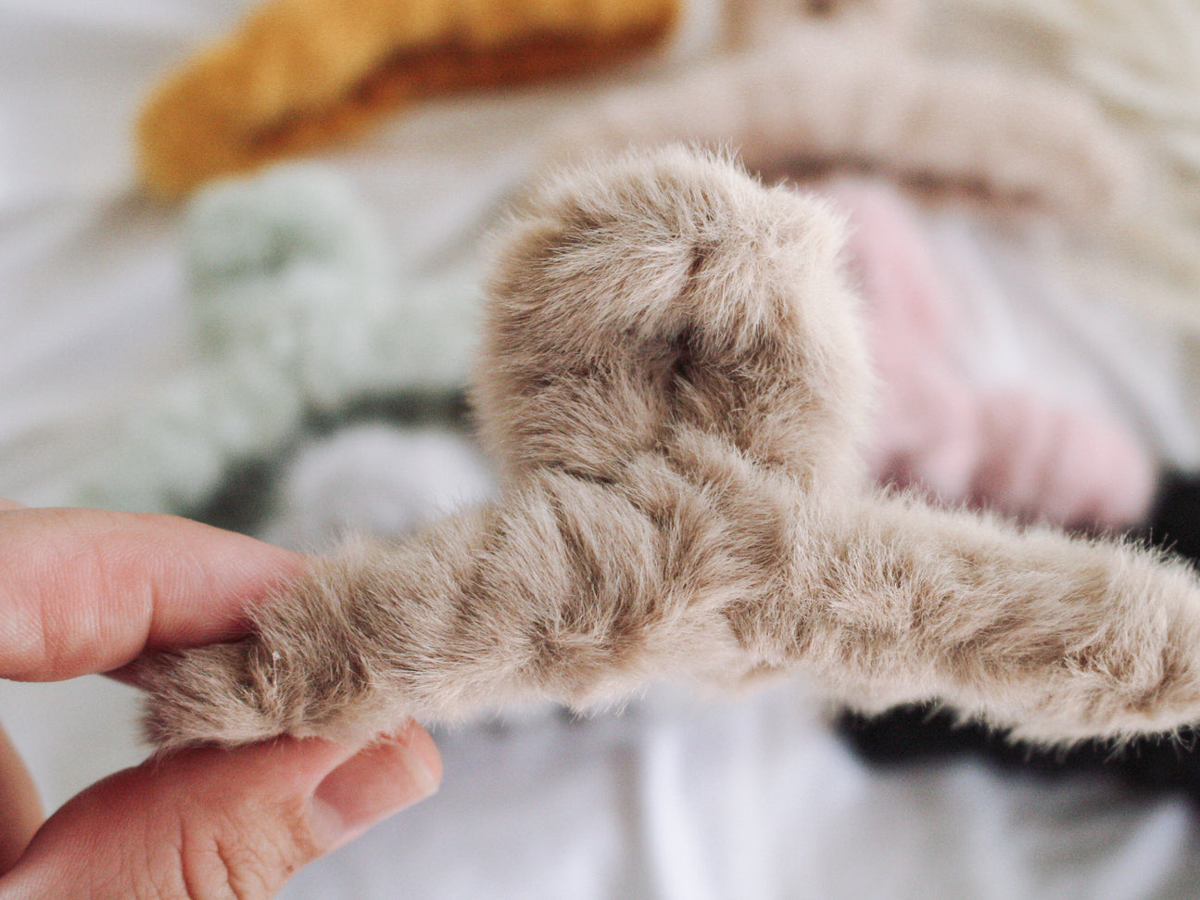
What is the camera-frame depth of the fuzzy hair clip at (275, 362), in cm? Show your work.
Edge pixels: (75, 499), (473, 277)
Physical size across the line of sight ≈ 6.3 cm
Size in pixels = √((473 − 75)² + (499 − 277)²) = 456 px
Focal length ≈ 1990 px
Depth = focal length × physical size / size in pixels = 1990 × 6.3 / 456 = 27.5 cm
